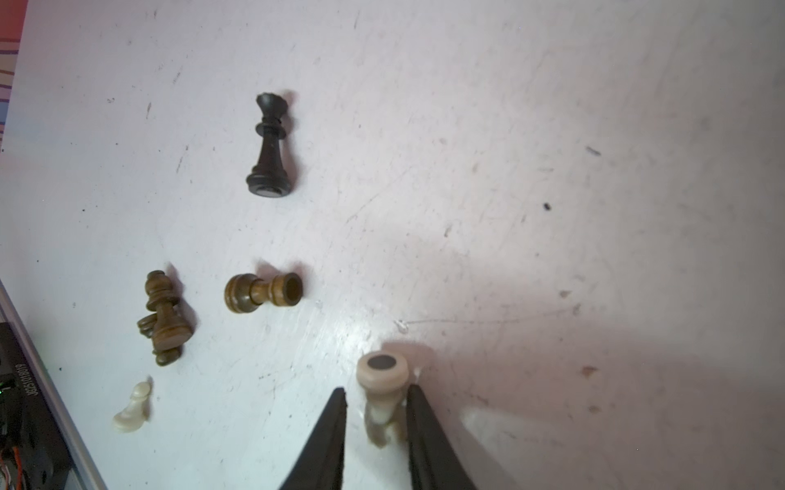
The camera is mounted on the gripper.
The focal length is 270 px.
To face the small white pawn at (129, 419) head-on, the hand should translate 5.9 in to the left and 2.9 in down.
The camera is separated from the small white pawn at (129, 419) by 6.5 in.
